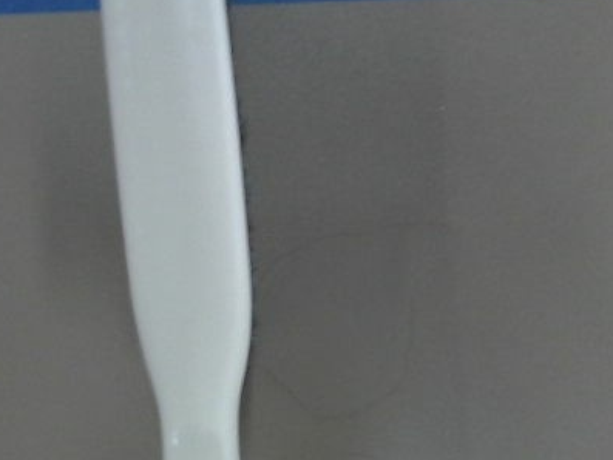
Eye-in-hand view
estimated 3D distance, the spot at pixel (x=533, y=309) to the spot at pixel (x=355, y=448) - 8 cm.
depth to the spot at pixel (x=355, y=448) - 27 cm.
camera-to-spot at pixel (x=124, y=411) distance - 27 cm.
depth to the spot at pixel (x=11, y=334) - 27 cm.
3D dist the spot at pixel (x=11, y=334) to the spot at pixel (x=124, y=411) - 5 cm.
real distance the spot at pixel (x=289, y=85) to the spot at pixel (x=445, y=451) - 15 cm.
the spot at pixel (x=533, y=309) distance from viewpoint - 27 cm.
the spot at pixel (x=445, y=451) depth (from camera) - 27 cm.
